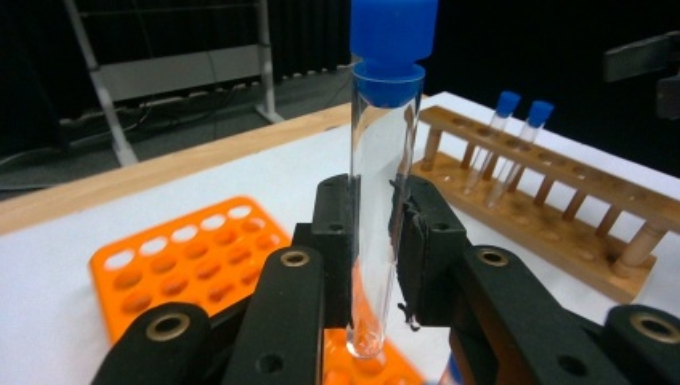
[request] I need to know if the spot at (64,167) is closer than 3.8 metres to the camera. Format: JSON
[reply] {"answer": true}
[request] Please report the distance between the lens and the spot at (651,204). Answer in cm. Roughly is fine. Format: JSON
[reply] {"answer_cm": 25}
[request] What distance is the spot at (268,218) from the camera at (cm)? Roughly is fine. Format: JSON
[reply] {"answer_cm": 28}
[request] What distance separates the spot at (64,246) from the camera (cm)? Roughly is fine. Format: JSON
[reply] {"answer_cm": 31}
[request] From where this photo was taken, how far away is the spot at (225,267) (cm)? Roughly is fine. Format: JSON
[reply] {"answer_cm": 24}
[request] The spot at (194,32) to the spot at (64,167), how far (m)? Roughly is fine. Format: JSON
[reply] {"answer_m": 0.93}
